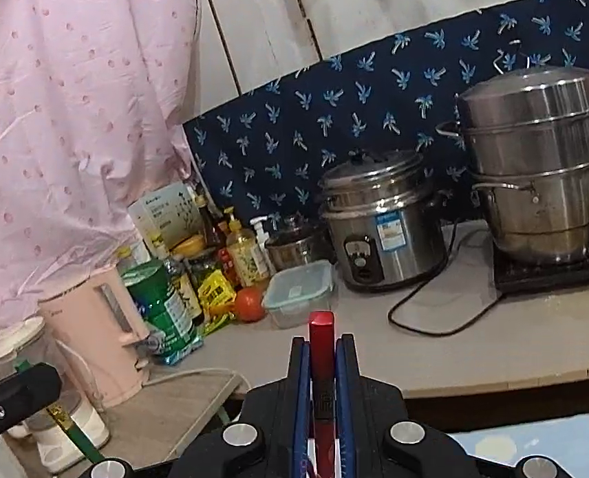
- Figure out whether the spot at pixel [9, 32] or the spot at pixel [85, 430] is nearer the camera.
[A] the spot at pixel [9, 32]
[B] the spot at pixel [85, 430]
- B
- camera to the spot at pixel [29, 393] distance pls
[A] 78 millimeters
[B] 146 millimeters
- B
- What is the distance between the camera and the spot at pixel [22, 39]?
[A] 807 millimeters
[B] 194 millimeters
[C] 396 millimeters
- A
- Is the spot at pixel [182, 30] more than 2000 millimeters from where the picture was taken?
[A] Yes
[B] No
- B
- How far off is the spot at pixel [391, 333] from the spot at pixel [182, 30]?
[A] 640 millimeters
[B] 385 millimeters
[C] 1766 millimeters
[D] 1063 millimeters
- D
